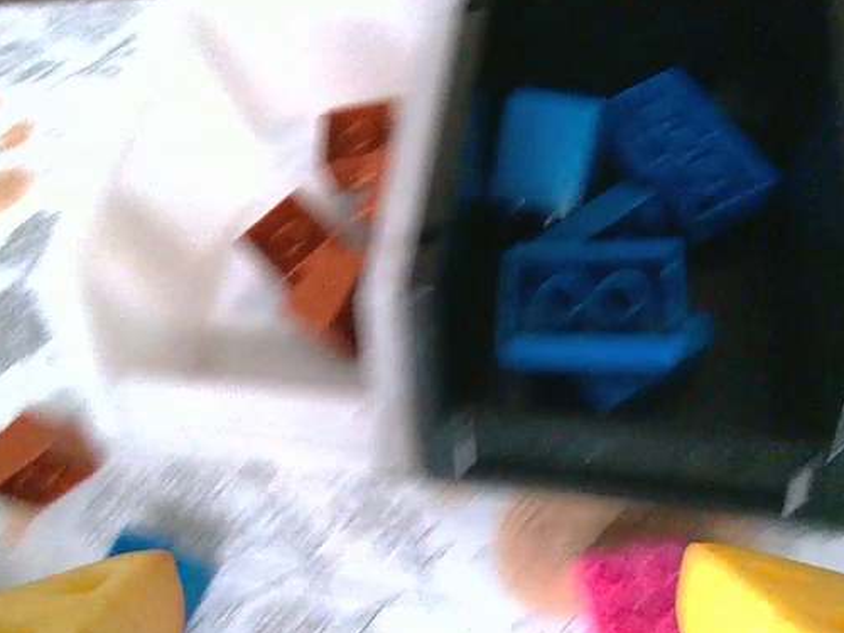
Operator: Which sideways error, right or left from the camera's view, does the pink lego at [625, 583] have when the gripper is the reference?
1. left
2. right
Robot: 2
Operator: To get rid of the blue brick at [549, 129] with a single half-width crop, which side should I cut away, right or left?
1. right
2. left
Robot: 1
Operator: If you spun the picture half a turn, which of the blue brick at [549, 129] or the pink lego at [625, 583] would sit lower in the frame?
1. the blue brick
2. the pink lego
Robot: 1
